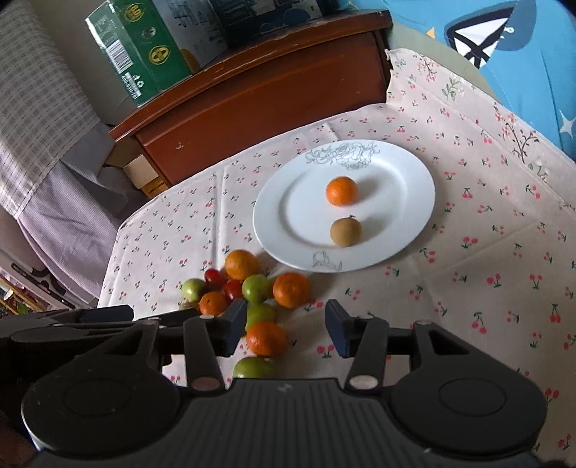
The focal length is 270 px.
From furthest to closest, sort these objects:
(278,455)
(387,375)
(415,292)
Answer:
1. (415,292)
2. (387,375)
3. (278,455)

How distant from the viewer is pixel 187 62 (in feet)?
1.008

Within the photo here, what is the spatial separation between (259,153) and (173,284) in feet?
0.823

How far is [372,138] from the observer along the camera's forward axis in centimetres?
35.1

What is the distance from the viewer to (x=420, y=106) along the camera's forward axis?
32.1 centimetres

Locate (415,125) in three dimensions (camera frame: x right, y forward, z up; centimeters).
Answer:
(19.3, 33.4, 17.2)

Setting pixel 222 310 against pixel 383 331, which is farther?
pixel 222 310

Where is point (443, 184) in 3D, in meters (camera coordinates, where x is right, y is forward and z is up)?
(0.176, 0.255, 0.063)

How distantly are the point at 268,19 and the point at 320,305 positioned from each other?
0.593 m

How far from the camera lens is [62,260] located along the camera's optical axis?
53.1cm

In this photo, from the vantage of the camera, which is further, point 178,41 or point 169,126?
point 169,126

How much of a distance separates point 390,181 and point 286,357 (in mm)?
216

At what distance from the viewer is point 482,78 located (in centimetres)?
17.2

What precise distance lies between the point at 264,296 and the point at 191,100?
1.061 feet

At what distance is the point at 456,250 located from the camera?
20.3 centimetres

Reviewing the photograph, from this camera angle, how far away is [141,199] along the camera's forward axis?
0.632 m

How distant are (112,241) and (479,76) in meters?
0.775

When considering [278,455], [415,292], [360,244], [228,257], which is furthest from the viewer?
[228,257]

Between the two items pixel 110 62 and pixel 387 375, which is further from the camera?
pixel 110 62

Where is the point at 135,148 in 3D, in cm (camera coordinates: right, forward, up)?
(-43.0, 65.2, 26.9)

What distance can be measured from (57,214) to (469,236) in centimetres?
78.5

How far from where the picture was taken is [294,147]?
0.404m

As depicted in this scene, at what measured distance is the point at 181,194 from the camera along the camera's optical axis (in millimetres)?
449
